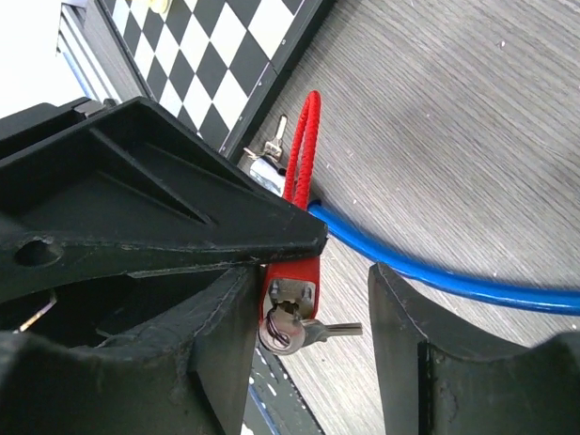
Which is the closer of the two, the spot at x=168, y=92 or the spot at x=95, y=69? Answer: From the camera's viewpoint, the closer of the spot at x=168, y=92 and the spot at x=95, y=69 is the spot at x=168, y=92.
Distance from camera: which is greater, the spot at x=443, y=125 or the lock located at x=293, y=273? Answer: Comparing the spot at x=443, y=125 with the lock located at x=293, y=273, the object at greater depth is the spot at x=443, y=125.
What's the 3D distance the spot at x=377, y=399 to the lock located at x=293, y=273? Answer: Going straight from the spot at x=377, y=399 to the lock located at x=293, y=273 covers 0.214 m.
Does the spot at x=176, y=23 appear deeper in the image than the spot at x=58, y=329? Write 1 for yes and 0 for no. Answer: 1
